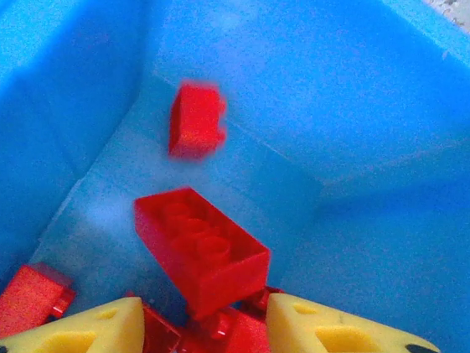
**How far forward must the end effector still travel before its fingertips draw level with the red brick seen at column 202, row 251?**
1.7 cm

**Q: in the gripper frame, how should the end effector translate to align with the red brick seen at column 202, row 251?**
0.1 cm to the left / 0.9 cm up

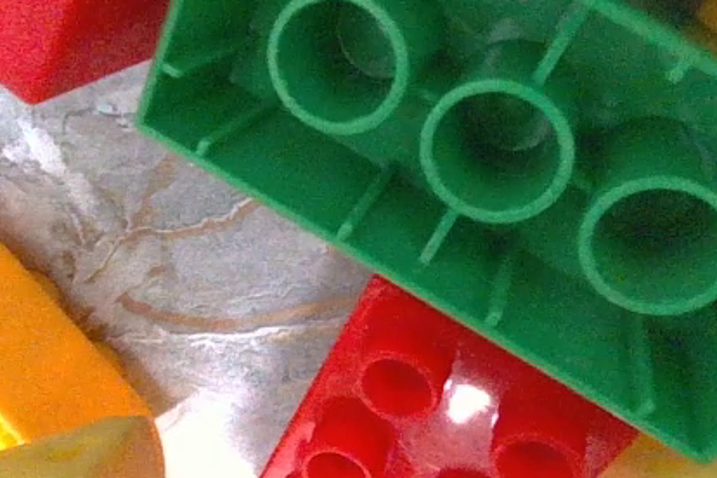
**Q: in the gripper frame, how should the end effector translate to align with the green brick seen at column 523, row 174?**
1.5 cm to the right / 4.6 cm up

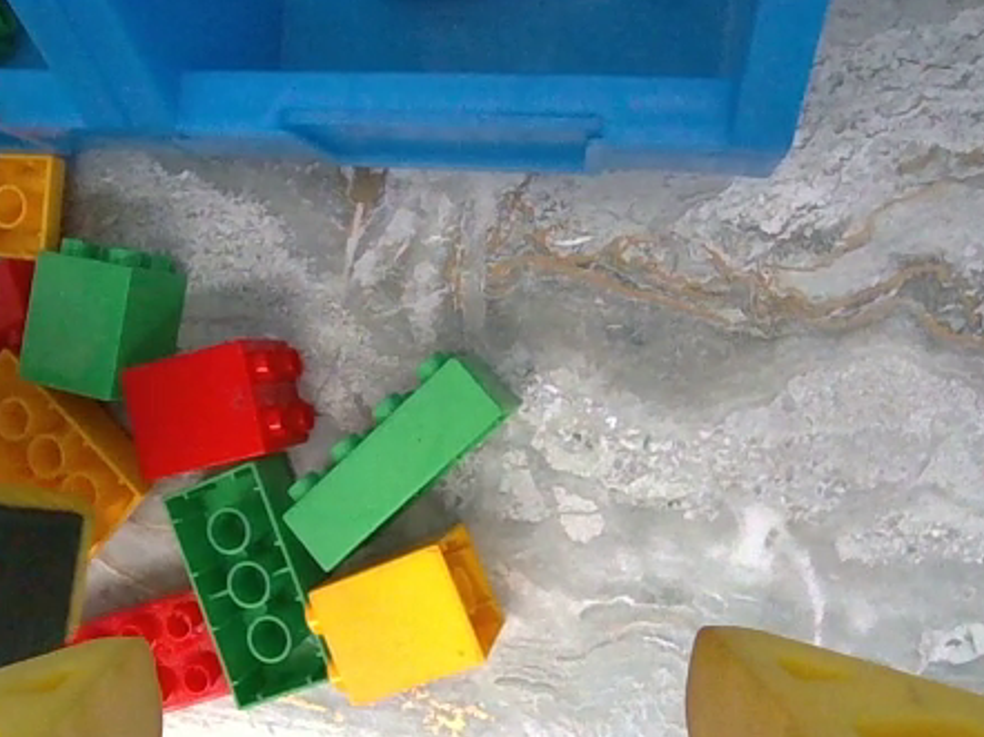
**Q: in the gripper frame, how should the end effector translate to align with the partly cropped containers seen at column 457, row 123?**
0.9 cm to the right / 3.4 cm up

